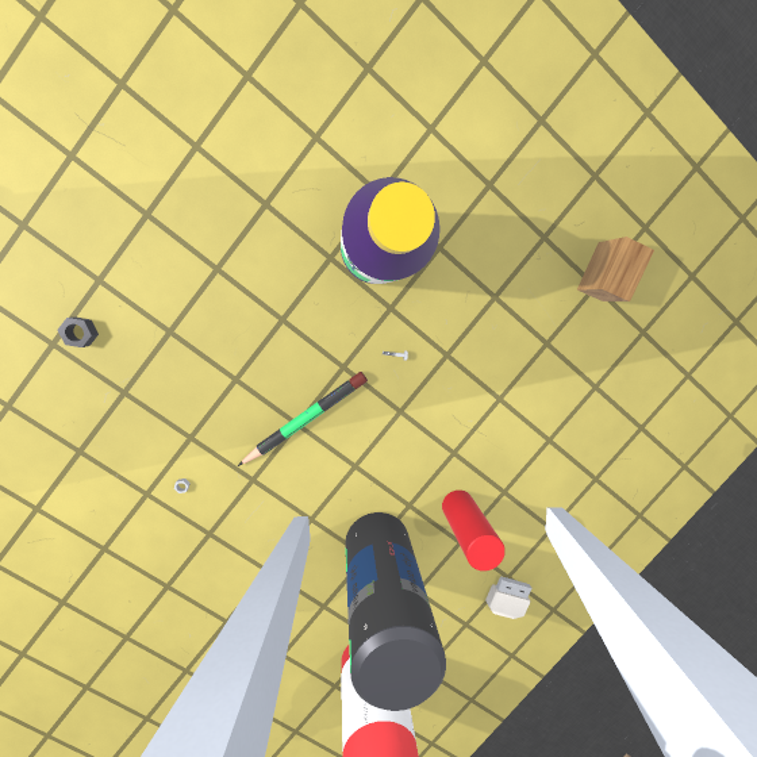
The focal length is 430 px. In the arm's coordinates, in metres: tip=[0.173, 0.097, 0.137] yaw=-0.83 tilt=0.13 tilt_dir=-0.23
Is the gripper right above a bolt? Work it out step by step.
Bolt: pixel (396, 354)
Where the gripper would land: (367, 375)
Error right in the image ~ 0.022 m
Error up in the image ~ 0.015 m
Image right, in the arm's axes = (cos(yaw), sin(yaw)) = (cos(-0.83), sin(-0.83)) = (0.675, -0.738)
Image up, in the arm's axes = (-sin(yaw), cos(yaw)) = (0.738, 0.675)
Move = error right * image right + error up * image up = 0.022 * (0.675, -0.738) + 0.015 * (0.738, 0.675) = (0.026, -0.006) m
Goal = tip + move = (0.173, 0.097) + (0.026, -0.006) = (0.199, 0.091) m
Length of the move = sqrt(0.026**2 + (-0.006)**2) = 0.027 m
Lined up (within 0.02 m)? 0.027 >= 0.02, so no
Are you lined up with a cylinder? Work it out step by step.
Cylinder: pixel (473, 531)
Where the gripper would land: (367, 375)
Error right in the image ~ 0.064 m
Error up in the image ~ -0.103 m
Image right, in the arm's axes = (cos(yaw), sin(yaw)) = (cos(-0.83), sin(-0.83)) = (0.675, -0.738)
Image up, in the arm's axes = (-sin(yaw), cos(yaw)) = (0.738, 0.675)
Move = error right * image right + error up * image up = 0.064 * (0.675, -0.738) + (-0.103) * (0.738, 0.675) = (-0.033, -0.117) m
Goal = tip + move = (0.173, 0.097) + (-0.033, -0.117) = (0.140, -0.020) m
Length of the move = sqrt((-0.033)**2 + (-0.117)**2) = 0.122 m
Lined up (within 0.02 m)? 0.122 >= 0.02, so no
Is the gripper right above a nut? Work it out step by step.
Nut: pixel (181, 490)
Where the gripper would land: (367, 375)
Error right in the image ~ -0.149 m
Error up in the image ~ -0.082 m
Image right, in the arm's axes = (cos(yaw), sin(yaw)) = (cos(-0.83), sin(-0.83)) = (0.675, -0.738)
Image up, in the arm's axes = (-sin(yaw), cos(yaw)) = (0.738, 0.675)
Move = error right * image right + error up * image up = -0.149 * (0.675, -0.738) + (-0.082) * (0.738, 0.675) = (-0.161, 0.055) m
Goal = tip + move = (0.173, 0.097) + (-0.161, 0.055) = (0.012, 0.152) m
Length of the move = sqrt((-0.161)**2 + 0.055**2) = 0.170 m
Lined up (within 0.02 m)? 0.170 >= 0.02, so no
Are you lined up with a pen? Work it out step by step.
Pen: pixel (306, 417)
Where the gripper would land: (367, 375)
Error right in the image ~ -0.049 m
Error up in the image ~ -0.028 m
Image right, in the arm's axes = (cos(yaw), sin(yaw)) = (cos(-0.83), sin(-0.83)) = (0.675, -0.738)
Image up, in the arm's axes = (-sin(yaw), cos(yaw)) = (0.738, 0.675)
Move = error right * image right + error up * image up = -0.049 * (0.675, -0.738) + (-0.028) * (0.738, 0.675) = (-0.054, 0.017) m
Goal = tip + move = (0.173, 0.097) + (-0.054, 0.017) = (0.119, 0.114) m
Length of the move = sqrt((-0.054)**2 + 0.017**2) = 0.057 m
Lined up (within 0.02 m)? 0.057 >= 0.02, so no
